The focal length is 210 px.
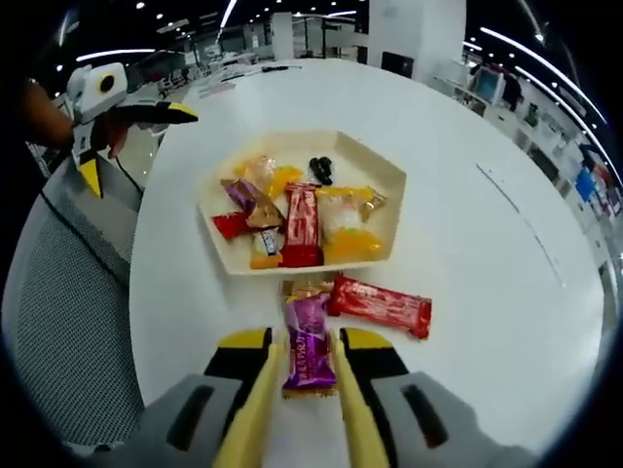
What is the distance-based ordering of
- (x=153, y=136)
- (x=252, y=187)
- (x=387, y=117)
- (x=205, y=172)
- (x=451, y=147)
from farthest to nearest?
1. (x=153, y=136)
2. (x=387, y=117)
3. (x=451, y=147)
4. (x=205, y=172)
5. (x=252, y=187)

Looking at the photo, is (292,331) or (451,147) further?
(451,147)

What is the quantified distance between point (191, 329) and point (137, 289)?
3.47 inches

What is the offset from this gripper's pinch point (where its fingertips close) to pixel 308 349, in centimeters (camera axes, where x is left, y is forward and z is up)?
(1.1, -0.9, -1.6)

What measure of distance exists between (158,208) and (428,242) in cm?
33.5

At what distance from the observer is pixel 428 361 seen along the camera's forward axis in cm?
12.1

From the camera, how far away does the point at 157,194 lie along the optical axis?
0.241m

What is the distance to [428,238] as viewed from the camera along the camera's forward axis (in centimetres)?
18.7

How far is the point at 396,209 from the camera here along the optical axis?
17.0 centimetres

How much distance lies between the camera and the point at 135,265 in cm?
17.4

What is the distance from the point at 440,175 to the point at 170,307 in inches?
14.74

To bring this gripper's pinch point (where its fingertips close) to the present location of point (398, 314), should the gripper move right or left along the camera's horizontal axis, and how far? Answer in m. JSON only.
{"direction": "right", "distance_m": 0.056}

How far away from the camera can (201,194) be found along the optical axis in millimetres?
189

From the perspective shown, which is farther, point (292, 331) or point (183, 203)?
point (183, 203)

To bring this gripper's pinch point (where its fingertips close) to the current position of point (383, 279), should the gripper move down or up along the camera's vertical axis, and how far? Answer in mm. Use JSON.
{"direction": "up", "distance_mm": 21}

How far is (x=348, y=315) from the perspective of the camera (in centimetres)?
14.6

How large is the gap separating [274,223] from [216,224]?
0.053 meters

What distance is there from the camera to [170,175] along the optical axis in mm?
266

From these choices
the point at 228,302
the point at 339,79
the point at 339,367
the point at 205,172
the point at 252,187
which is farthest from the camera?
the point at 339,79

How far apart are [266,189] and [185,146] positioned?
256 mm

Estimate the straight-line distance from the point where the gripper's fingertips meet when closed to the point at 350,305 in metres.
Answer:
0.023

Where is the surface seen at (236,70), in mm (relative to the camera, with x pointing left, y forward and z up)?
(397, 798, 932)

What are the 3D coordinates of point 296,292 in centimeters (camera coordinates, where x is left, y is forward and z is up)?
(0.8, 14.7, -3.9)

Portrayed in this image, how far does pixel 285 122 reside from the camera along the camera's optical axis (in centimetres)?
34.1

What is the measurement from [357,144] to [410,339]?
220 millimetres

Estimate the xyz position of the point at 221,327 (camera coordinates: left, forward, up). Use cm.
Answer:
(6.9, 14.3, -7.1)

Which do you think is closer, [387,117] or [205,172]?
[205,172]
